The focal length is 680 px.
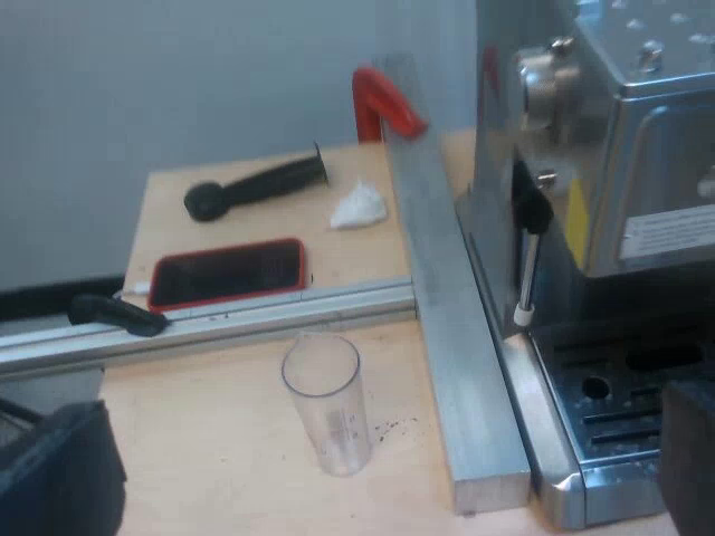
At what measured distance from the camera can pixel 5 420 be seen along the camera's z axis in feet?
4.27

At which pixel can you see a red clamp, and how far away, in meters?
[385, 101], 0.741 meters

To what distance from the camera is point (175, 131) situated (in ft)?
4.26

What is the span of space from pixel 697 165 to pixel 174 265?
0.52m

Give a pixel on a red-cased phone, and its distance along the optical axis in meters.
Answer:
(229, 274), 0.658 meters

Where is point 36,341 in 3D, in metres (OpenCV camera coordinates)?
(-0.291, 0.049, 0.602)

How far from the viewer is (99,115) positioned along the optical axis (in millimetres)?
1265

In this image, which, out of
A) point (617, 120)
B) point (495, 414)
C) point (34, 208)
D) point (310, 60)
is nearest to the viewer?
point (617, 120)

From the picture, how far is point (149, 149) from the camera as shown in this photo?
132.4cm

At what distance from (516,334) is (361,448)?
0.14 metres

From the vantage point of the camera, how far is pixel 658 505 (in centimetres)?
44.7

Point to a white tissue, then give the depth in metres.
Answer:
[360, 207], 0.690 metres

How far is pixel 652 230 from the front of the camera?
298mm

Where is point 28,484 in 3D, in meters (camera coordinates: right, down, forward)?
(-0.046, 0.027, 0.093)

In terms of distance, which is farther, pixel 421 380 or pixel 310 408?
pixel 421 380

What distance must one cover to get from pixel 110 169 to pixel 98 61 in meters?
0.23

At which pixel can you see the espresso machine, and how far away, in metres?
[626, 168], 0.274 metres

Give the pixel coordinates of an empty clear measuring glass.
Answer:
[324,402]

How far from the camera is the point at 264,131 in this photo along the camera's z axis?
130.6cm

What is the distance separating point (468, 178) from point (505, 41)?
0.32m

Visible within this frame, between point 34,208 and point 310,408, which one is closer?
point 310,408

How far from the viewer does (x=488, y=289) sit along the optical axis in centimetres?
55.1
